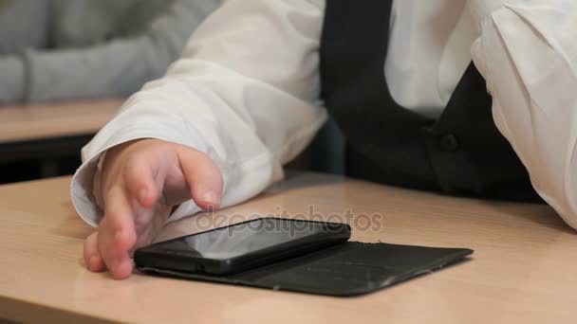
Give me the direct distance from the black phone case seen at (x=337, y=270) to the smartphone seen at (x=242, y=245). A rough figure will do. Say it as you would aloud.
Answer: six centimetres
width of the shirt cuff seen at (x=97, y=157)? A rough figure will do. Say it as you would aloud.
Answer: eight centimetres
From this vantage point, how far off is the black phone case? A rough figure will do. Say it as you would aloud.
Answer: seventy-four centimetres
